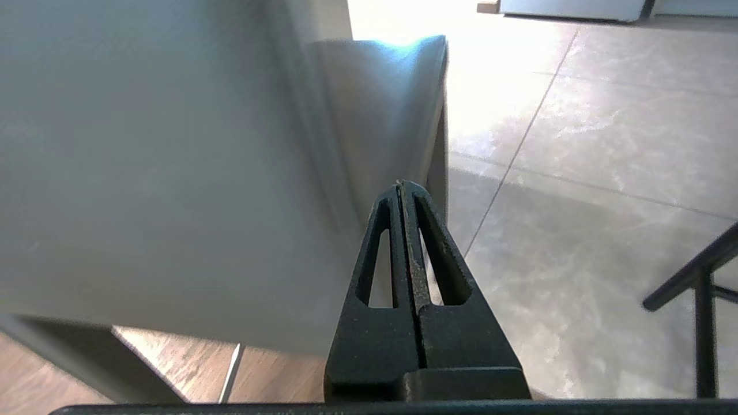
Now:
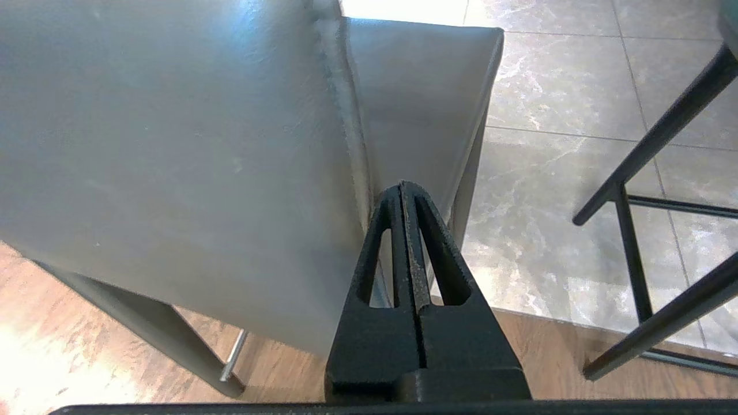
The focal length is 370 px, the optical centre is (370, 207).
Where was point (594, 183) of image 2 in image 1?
[679, 263]
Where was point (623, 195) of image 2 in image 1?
[706, 283]
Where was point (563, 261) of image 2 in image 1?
[619, 349]
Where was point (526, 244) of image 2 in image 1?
[576, 318]
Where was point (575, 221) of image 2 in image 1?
[646, 305]
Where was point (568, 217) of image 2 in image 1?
[637, 298]
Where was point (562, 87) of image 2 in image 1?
[662, 148]
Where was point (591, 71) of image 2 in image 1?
[705, 133]
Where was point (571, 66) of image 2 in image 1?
[680, 126]
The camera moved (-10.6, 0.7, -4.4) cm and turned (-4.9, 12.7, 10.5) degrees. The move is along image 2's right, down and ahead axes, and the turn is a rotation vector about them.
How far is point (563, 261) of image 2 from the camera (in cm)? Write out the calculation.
In image 1: (619, 349)
Lens distortion: small
With the camera's turn undone = (619, 349) rotated by (4.9, -12.7, -10.5) degrees = (526, 266)
Disparity in x = 526 - 563 = -37 px
Pixels from centre = 526 - 370 = 156 px
Depth = (focal length × move right - pixels from centre × move ahead) / disparity = (370 × (-10.6) - 156 × (-4.4)) / (-37) = (-3922 - (-686.4)) / (-37) = -3235.6 / (-37) = 87.4 cm
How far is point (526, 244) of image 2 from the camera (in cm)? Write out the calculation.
In image 1: (576, 318)
Lens distortion: small
With the camera's turn undone = (576, 318) rotated by (4.9, -12.7, -10.5) degrees = (489, 248)
Disparity in x = 489 - 526 = -37 px
Pixels from centre = 489 - 370 = 119 px
Depth = (focal length × move right - pixels from centre × move ahead) / disparity = (370 × (-10.6) - 119 × (-4.4)) / (-37) = (-3922 - (-523.6)) / (-37) = -3398.4 / (-37) = 91.8 cm
